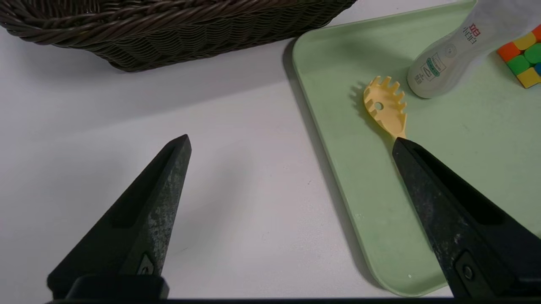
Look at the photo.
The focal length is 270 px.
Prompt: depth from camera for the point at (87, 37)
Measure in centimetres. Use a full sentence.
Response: The point at (87, 37) lies at roughly 16.9 cm from the camera.

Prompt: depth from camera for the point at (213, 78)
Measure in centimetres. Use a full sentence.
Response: The point at (213, 78) lies at roughly 27.7 cm from the camera.

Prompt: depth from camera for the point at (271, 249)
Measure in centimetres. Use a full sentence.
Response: The point at (271, 249) lies at roughly 23.3 cm from the camera.

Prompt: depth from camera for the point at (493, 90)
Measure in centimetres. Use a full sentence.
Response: The point at (493, 90) lies at roughly 30.0 cm from the camera.

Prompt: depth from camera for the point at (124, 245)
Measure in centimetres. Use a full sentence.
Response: The point at (124, 245) lies at roughly 6.8 cm from the camera.

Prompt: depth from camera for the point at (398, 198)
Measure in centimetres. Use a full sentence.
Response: The point at (398, 198) lies at roughly 25.3 cm from the camera.

